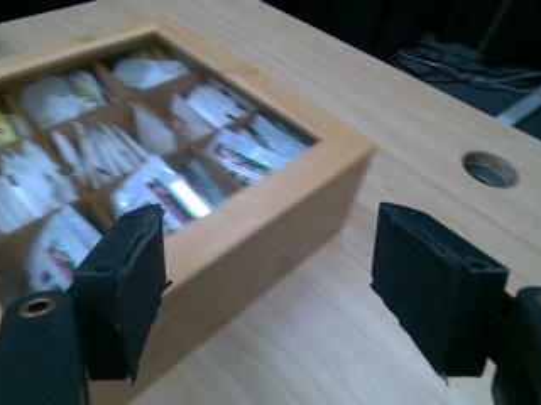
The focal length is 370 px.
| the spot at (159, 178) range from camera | 20 cm |
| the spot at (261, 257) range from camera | 20 cm |
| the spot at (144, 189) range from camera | 20 cm |
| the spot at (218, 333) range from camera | 23 cm |
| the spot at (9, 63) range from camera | 25 cm |
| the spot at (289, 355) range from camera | 22 cm |
